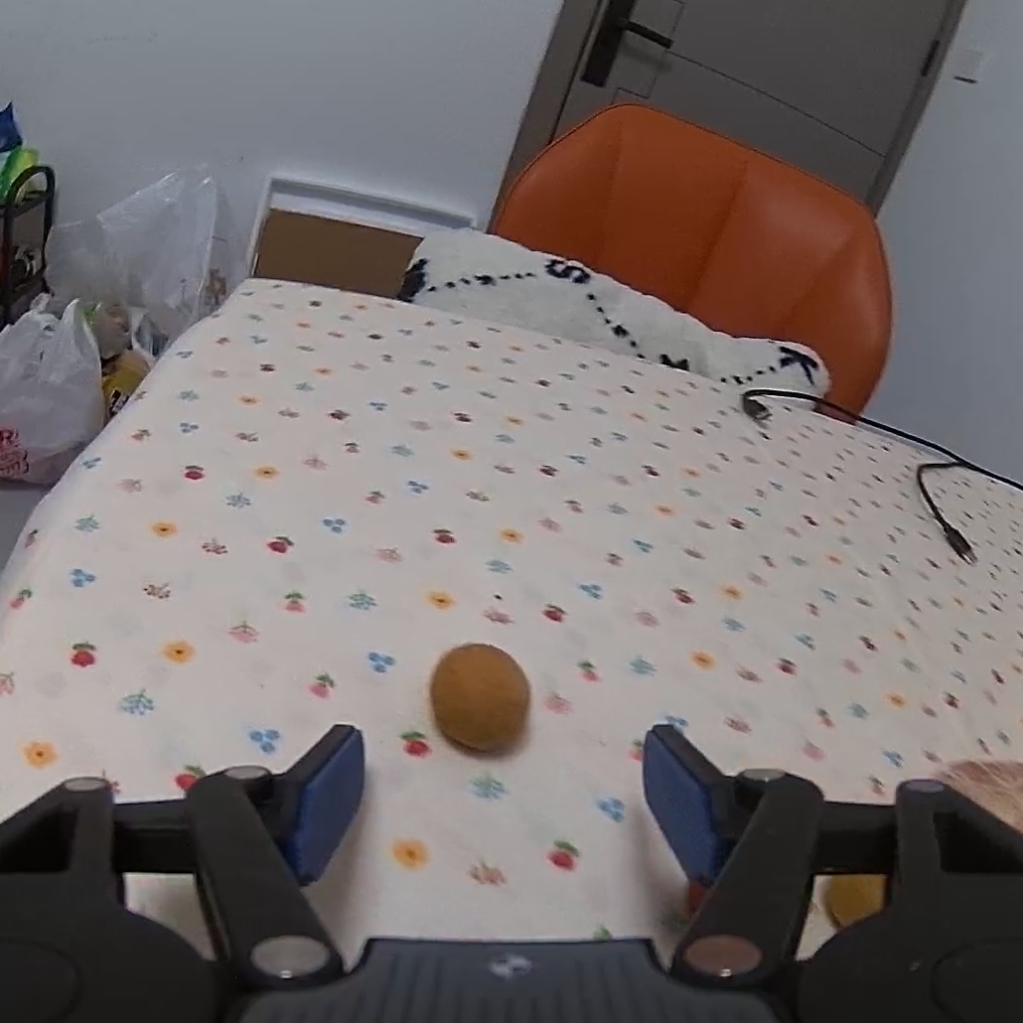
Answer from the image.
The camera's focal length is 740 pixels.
What is the depth value of the door in millimetres?
=> 1224
Let me know the depth of the brown fruit. Give it in millimetres.
=> 178
Before I do anything, I need to know how wide the brown fruit is. Give it in millimetres.
=> 25
Estimate depth: the tablecloth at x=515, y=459. Give it in millimetres.
=> 305
